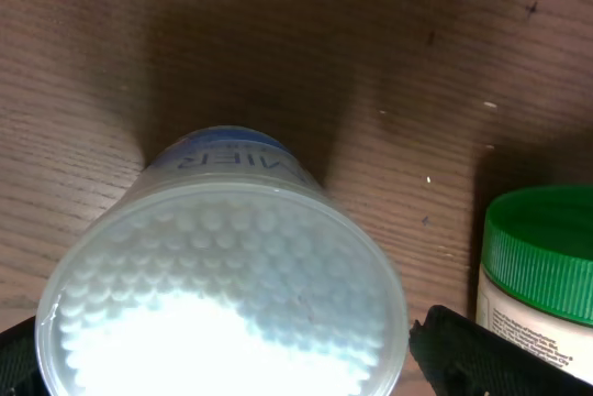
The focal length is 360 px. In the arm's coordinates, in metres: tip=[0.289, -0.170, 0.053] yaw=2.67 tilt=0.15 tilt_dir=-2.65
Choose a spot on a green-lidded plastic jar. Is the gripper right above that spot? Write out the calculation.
Green-lidded plastic jar: at (537, 265)
Going straight down, the gripper lands at: (243, 325)
Offset right in the image ≈ 0.098 m
Offset up in the image ≈ 0.005 m
Image right, in the arm's axes = (cos(yaw), sin(yaw)) = (cos(2.67), sin(2.67)) = (-0.891, 0.454)
Image up, in the arm's axes = (-sin(yaw), cos(yaw)) = (-0.454, -0.891)
Move = offset right * image right + offset up * image up = 0.098 * (-0.891, 0.454) + 0.005 * (-0.454, -0.891) = (-0.090, 0.040) m
New position = tip + move = (0.289, -0.170) + (-0.090, 0.040) = (0.199, -0.130) m
Length of the move = sqrt((-0.090)^2 + 0.040^2) = 0.098 m
Lined up (within 0.02 m)? 0.098 >= 0.02, so no
